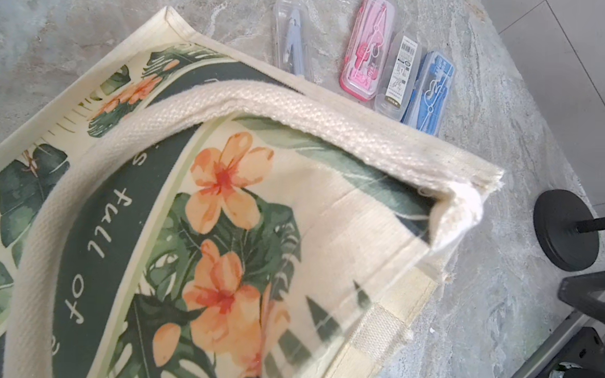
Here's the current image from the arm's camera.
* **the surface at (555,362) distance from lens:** 0.478 m
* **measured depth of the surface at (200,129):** 0.146 m
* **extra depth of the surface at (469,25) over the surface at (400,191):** 0.470 m
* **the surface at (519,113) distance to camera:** 0.590 m
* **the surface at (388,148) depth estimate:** 0.121 m
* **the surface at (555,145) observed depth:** 0.609 m
